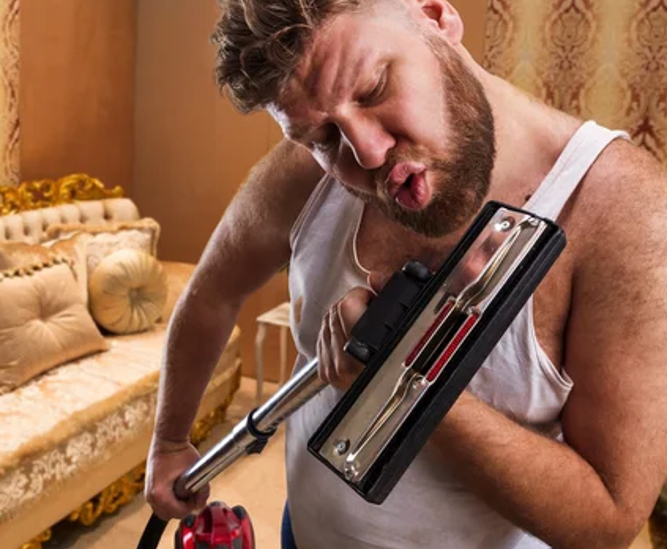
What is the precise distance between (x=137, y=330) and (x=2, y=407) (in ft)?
2.87

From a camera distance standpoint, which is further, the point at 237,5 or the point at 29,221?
the point at 29,221

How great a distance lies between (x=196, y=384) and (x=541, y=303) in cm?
53

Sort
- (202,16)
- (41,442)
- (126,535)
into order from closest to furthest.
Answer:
(41,442) → (126,535) → (202,16)

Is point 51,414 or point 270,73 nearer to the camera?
point 270,73

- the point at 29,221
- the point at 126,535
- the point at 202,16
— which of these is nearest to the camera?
the point at 126,535

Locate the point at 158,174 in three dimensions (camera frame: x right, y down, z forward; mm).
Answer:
(-983, -562, 4352)

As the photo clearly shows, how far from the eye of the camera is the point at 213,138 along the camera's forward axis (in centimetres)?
418

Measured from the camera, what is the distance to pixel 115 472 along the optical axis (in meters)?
2.69

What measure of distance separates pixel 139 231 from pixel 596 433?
118 inches

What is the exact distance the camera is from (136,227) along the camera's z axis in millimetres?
3511

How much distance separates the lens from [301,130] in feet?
2.60

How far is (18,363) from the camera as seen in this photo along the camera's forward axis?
8.47 feet

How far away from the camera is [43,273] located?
2787 millimetres

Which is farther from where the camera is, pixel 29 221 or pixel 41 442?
pixel 29 221

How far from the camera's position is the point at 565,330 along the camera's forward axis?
81cm

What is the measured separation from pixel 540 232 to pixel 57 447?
2.08m

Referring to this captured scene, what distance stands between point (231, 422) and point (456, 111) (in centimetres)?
311

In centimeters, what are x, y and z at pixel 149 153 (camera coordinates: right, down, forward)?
(-104, -68, 435)

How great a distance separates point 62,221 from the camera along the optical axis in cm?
343

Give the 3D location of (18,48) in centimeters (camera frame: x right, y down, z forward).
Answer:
(-139, -100, 337)

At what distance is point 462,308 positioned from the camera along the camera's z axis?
0.58 m

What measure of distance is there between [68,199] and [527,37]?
7.37 ft
